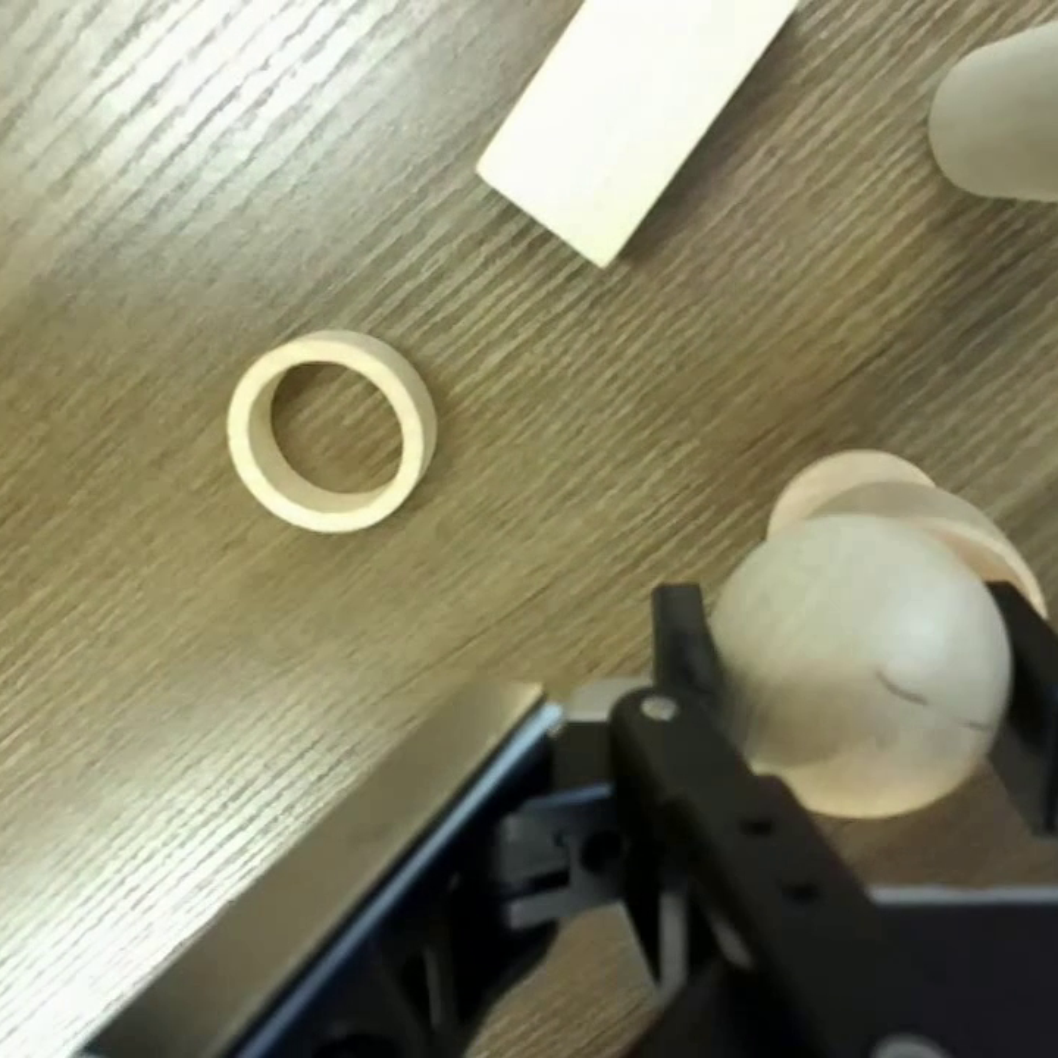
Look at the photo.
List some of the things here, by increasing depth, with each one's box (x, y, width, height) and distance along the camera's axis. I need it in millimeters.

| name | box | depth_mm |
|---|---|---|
| wooden block | [478, 0, 320, 267] | 189 |
| wooden ring | [228, 331, 208, 202] | 227 |

